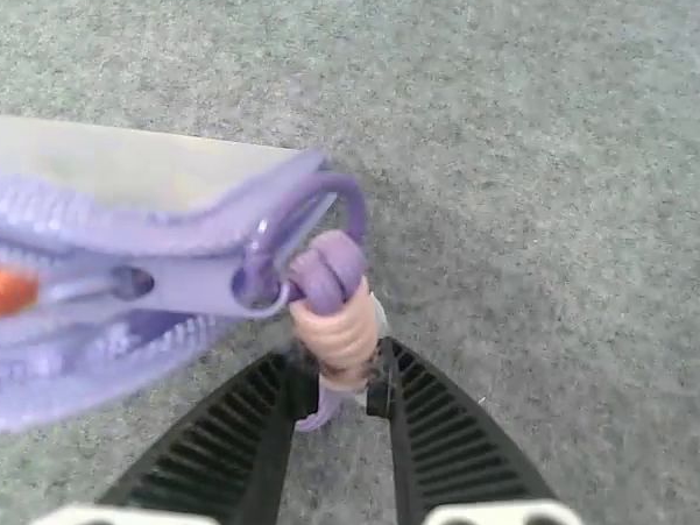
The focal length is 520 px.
The 3D distance between the slider at (x=181, y=284) and the spot at pixel (x=638, y=142) comes to 9.5 inches.
The spot at pixel (x=638, y=142) sits deeper in the scene than the slider at (x=181, y=284), by 6.6 inches.
The depth of the spot at pixel (x=493, y=65) is 10.9 inches.
The camera's distance to the spot at pixel (x=561, y=254) comes out to 9.1 inches.
